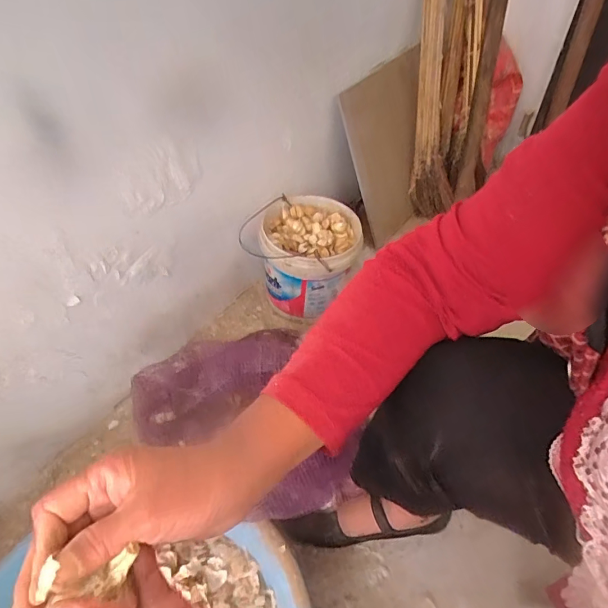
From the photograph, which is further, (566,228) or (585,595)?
(585,595)

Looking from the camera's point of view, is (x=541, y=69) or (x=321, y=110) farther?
(x=541, y=69)

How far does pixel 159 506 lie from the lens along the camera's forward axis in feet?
0.833

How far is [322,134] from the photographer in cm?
100.5

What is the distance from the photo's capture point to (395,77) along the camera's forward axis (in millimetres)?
1110

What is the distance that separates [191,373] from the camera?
679 mm

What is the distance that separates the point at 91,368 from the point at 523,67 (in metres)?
1.274

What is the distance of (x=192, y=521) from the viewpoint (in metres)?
0.260

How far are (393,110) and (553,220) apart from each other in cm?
98.5

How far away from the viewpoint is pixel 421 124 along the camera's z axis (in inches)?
44.36

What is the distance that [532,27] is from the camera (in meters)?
1.137

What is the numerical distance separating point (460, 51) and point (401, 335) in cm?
106.5

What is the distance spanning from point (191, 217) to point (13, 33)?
0.452 metres

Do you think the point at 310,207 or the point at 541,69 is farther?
the point at 541,69

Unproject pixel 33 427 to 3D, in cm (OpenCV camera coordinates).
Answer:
(-43.4, 19.9, 71.0)

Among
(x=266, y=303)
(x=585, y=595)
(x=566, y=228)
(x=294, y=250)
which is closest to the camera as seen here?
(x=566, y=228)

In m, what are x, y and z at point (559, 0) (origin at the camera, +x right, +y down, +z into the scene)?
(0.649, -0.772, 1.126)

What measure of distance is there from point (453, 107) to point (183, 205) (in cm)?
80.4

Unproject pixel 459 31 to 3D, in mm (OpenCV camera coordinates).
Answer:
(384, -672, 1091)

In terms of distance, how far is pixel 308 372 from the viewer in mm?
321

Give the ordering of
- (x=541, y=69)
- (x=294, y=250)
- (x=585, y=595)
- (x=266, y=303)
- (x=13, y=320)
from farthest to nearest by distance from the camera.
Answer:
(x=541, y=69) > (x=266, y=303) > (x=294, y=250) > (x=13, y=320) > (x=585, y=595)

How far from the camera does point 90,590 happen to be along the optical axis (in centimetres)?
24.4

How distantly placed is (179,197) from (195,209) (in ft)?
0.187
